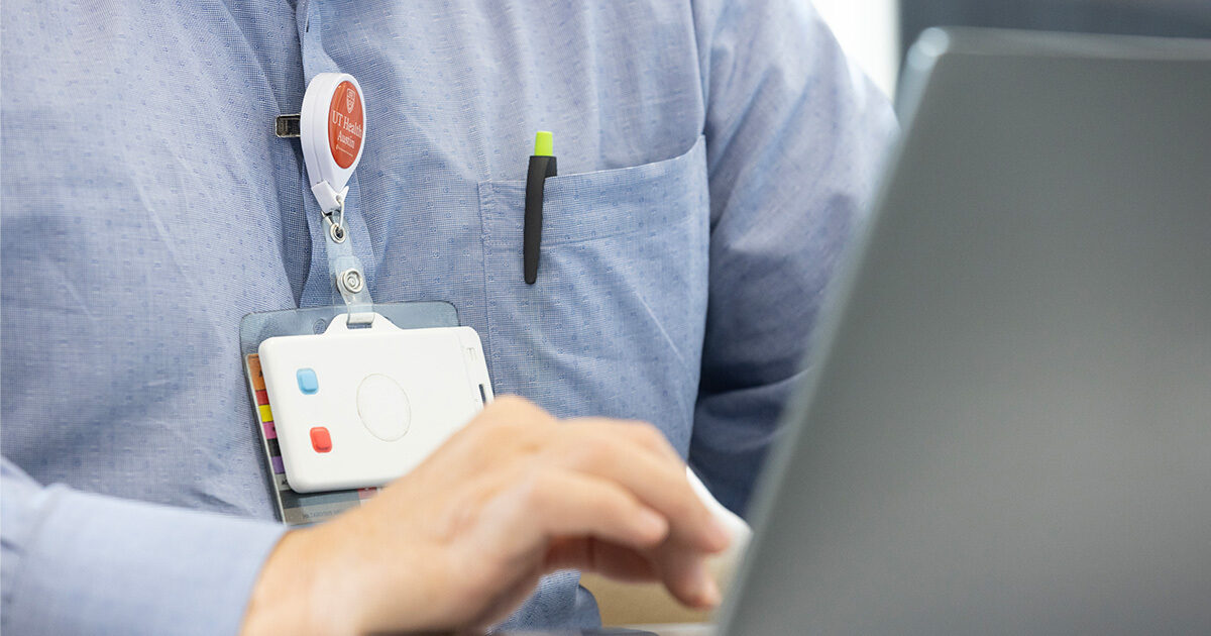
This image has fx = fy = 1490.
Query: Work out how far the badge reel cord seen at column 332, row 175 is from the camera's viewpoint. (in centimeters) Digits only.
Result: 58.6
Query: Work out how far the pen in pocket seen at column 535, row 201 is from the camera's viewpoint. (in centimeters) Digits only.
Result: 61.9
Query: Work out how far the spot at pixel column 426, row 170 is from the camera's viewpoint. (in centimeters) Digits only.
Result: 61.3
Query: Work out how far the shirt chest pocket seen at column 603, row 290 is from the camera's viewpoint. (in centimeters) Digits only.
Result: 63.3
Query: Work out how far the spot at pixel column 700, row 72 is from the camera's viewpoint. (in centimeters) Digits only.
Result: 68.4
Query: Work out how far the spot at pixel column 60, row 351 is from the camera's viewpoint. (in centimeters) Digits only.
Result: 52.8
